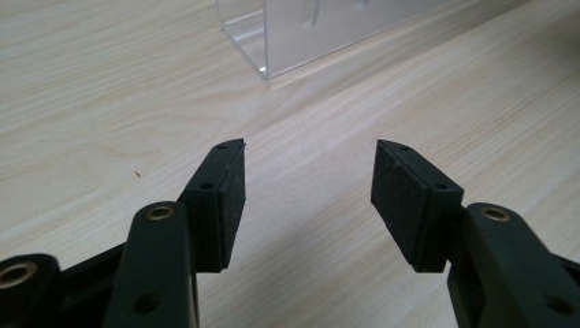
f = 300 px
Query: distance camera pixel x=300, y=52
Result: 181 millimetres
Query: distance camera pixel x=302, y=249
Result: 132 millimetres
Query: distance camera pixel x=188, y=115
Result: 169 millimetres
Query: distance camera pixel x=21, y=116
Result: 164 millimetres
